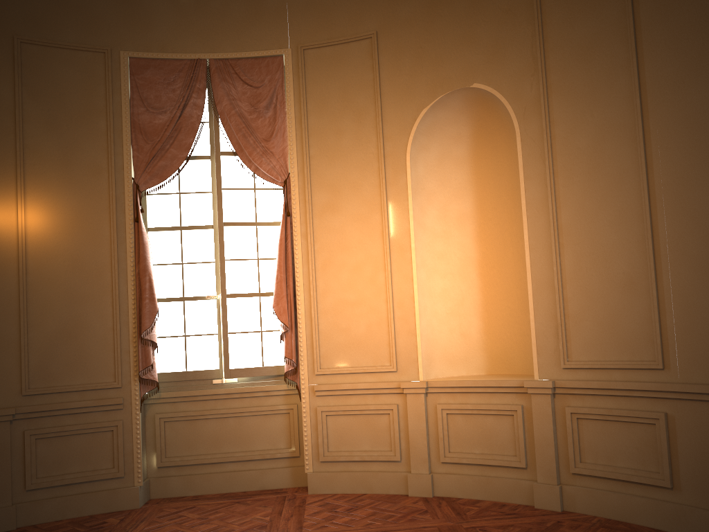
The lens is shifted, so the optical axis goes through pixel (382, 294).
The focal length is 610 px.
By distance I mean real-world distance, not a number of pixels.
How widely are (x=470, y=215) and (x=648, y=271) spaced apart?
1.72m

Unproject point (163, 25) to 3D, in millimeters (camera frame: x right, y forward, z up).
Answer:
(-1876, 5258, 2303)

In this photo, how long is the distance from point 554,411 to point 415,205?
193 centimetres

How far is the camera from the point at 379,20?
511 cm

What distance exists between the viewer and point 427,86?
4.91 metres

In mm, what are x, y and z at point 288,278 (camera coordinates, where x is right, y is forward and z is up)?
(-790, 5133, 130)

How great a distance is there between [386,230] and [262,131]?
1405 millimetres

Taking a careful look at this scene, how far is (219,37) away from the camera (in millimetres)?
5315

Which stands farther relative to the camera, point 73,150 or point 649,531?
point 73,150

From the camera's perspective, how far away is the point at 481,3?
15.4ft

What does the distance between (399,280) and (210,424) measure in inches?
81.2

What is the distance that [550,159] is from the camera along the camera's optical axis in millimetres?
4300

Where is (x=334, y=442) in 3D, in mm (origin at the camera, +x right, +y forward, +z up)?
(-402, 5055, -1217)

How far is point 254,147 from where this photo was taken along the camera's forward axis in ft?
17.2

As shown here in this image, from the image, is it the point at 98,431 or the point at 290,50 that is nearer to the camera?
the point at 98,431

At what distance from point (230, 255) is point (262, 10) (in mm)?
2147

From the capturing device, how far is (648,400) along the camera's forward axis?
12.5 ft

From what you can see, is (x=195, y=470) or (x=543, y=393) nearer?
(x=543, y=393)

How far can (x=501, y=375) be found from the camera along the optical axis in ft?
16.3

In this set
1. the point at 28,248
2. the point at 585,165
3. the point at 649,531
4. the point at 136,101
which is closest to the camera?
the point at 649,531

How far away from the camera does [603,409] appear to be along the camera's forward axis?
401cm

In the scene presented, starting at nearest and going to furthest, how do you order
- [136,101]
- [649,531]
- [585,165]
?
[649,531], [585,165], [136,101]

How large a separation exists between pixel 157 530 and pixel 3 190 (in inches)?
111
